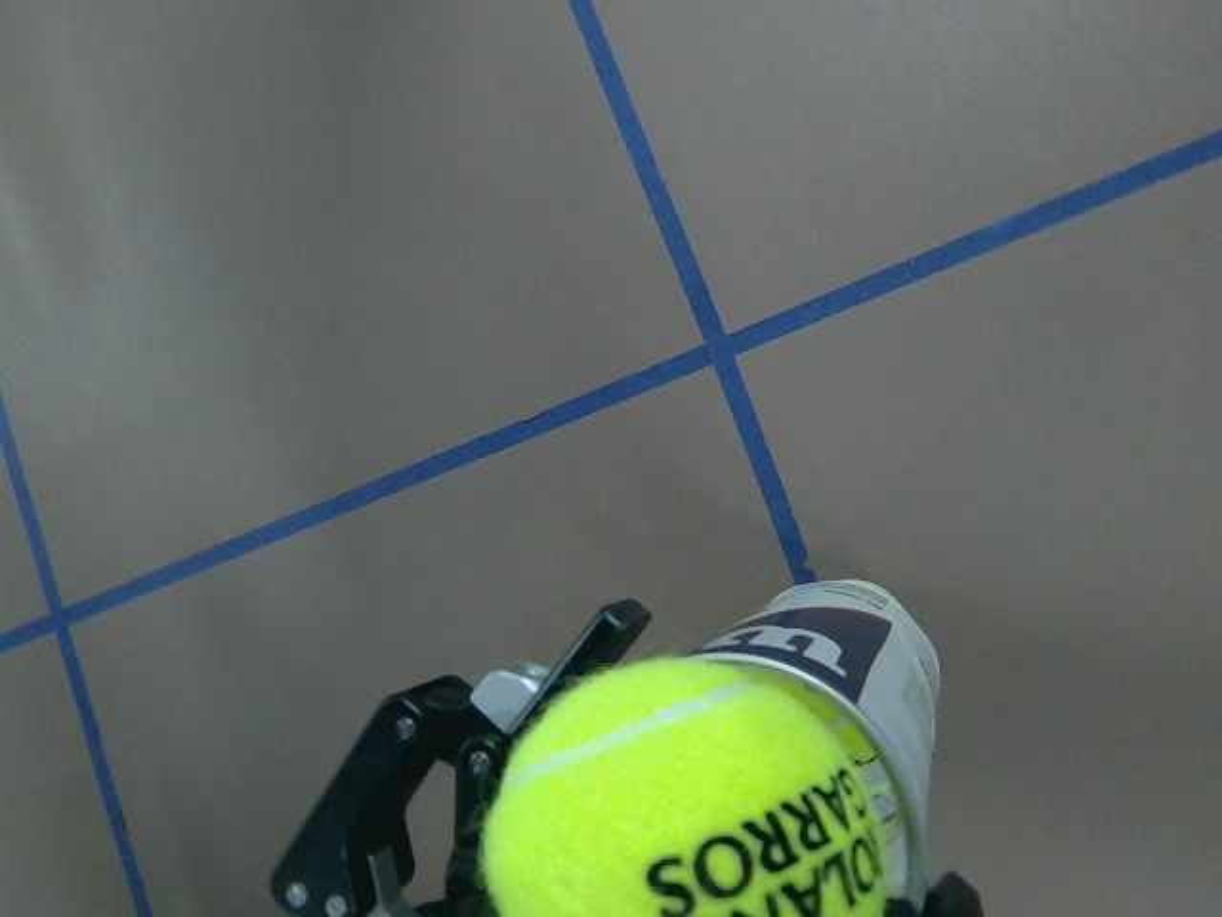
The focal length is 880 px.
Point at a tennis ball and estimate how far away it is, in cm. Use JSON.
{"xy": [676, 788], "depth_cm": 11.9}
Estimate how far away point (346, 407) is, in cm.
44.8
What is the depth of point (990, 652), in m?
0.365
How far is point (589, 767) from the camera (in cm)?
12.5
